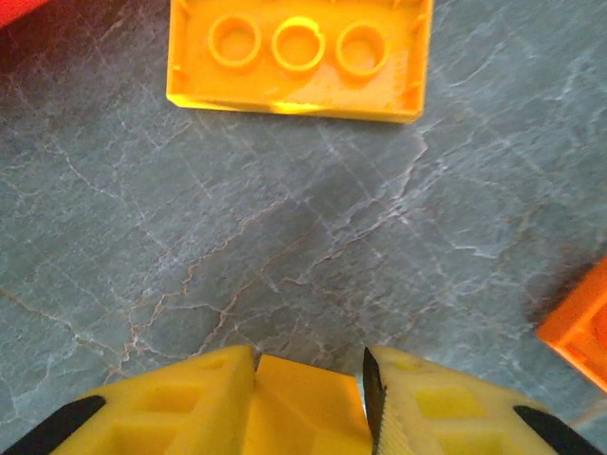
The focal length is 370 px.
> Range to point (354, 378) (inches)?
4.3
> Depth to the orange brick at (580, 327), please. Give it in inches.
3.7
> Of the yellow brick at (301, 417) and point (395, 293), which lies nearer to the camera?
yellow brick at (301, 417)
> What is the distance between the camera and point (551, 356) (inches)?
4.3
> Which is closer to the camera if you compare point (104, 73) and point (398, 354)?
point (398, 354)
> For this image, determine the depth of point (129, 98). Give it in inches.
4.2
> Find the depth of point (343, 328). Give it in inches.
4.3
